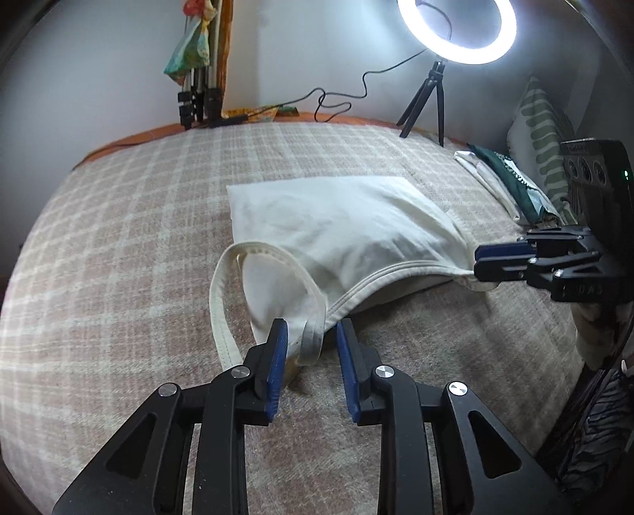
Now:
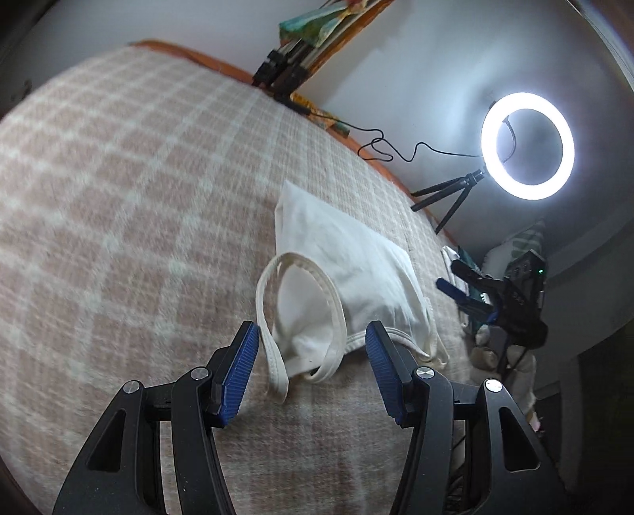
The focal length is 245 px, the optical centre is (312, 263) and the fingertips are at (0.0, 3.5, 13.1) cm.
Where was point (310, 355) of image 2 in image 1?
[297, 336]
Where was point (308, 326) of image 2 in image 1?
[287, 306]
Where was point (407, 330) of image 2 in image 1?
[428, 255]
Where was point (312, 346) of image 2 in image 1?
[298, 326]
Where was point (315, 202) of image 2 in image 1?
[261, 187]
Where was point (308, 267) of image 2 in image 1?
[261, 249]
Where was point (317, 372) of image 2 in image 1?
[299, 355]
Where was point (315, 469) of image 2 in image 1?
[361, 462]
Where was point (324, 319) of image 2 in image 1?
[300, 292]
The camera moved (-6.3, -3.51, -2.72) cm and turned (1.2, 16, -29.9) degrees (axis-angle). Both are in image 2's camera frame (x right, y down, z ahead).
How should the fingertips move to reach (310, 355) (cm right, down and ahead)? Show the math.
Same point in image 1: (297, 336)
Lens distortion: small
Without the rotation = (297, 336) rotated by (-1.2, -16, 29.9) degrees = (188, 310)
Parallax in x = 188 - 310 = -122 px
Pixels from centre = 188 - 312 = -124 px
Depth = (focal length × move right - pixels from centre × move ahead) / parallax = (245 × (-6.3) - (-124) × (-2.72)) / (-122) = (-1543.5 - 337.28) / (-122) = -1880.78 / (-122) = 15.4 cm
Right of the camera ≈ -0.1 cm
Down from the camera ≈ 6.1 cm
Offset = (right, down, depth) - fingertips = (-0.1, 6.1, 15.4) - (0.0, 3.5, 13.1) = (-0.1, 2.6, 2.3) cm
Between the fingers? no
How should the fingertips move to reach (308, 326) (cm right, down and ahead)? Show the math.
Same point in image 1: (287, 306)
Lens distortion: small
Without the rotation = (287, 306) rotated by (-1.2, -16, 29.9) degrees = (195, 277)
Parallax in x = 195 - 308 = -113 px
Pixels from centre = 195 - 312 = -117 px
Depth = (focal length × move right - pixels from centre × move ahead) / parallax = (245 × (-6.3) - (-117) × (-2.72)) / (-113) = (-1543.5 - 318.24) / (-113) = -1861.74 / (-113) = 16.5 cm
Right of the camera ≈ -0.3 cm
Down from the camera ≈ 4.4 cm
Offset = (right, down, depth) - fingertips = (-0.3, 4.4, 16.5) - (0.0, 3.5, 13.1) = (-0.3, 0.9, 3.4) cm
Between the fingers? no
